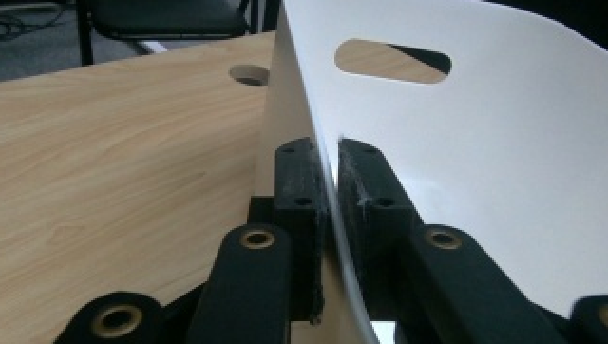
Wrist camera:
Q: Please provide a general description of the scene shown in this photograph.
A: A black two-fingered gripper is positioned at the edge of a white container that has an oval cut-out in its side. The container rests on a table with a light wood-grain surface and a round hole in it. A dark chair and a grey floor are partly visible in the background.
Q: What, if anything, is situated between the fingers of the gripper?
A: The thin edge of a white container is situated between the fingers of the gripper.
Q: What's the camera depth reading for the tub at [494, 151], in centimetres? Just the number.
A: 29.5
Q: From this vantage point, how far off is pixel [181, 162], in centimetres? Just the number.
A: 31.1
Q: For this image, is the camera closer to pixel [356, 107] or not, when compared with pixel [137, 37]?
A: Yes.
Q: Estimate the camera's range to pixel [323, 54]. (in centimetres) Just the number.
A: 26.5
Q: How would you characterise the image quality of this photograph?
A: The image is somewhat soft and low in resolution, although the main objects remain clearly discernible.
